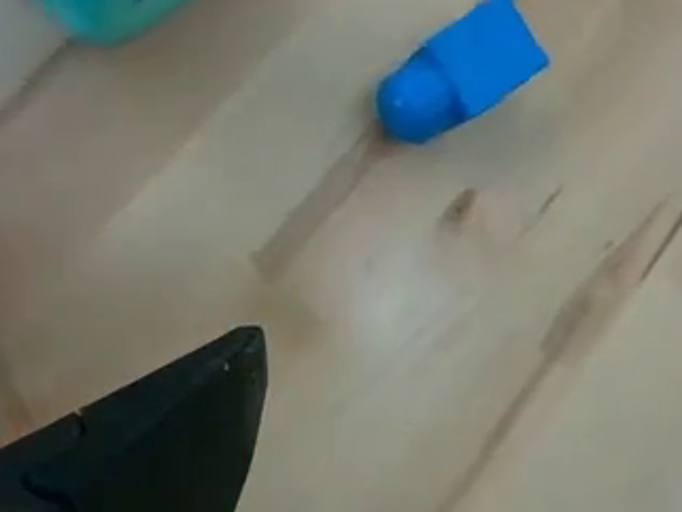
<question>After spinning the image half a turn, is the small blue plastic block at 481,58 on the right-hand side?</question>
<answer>no</answer>
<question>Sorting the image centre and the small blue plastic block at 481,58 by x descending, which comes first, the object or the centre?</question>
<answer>the object</answer>
